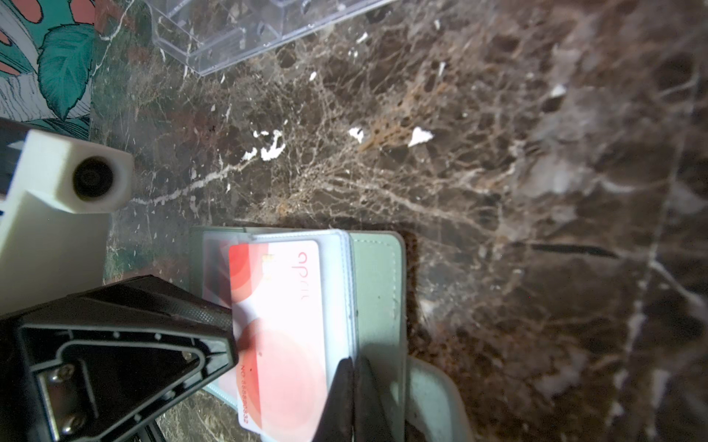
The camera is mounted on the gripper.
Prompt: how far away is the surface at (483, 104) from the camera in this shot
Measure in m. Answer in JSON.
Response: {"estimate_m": 0.077}

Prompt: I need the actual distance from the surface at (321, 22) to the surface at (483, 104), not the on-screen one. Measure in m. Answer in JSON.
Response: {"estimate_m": 0.087}

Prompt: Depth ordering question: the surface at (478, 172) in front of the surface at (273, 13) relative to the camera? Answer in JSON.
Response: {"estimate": true}

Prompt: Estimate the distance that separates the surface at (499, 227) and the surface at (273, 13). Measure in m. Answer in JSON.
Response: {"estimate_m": 0.153}

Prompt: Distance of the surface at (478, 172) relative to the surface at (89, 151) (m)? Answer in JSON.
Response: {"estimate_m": 0.174}

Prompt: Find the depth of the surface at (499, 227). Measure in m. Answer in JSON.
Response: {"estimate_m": 0.074}

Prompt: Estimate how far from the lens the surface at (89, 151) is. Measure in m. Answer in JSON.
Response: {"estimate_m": 0.121}

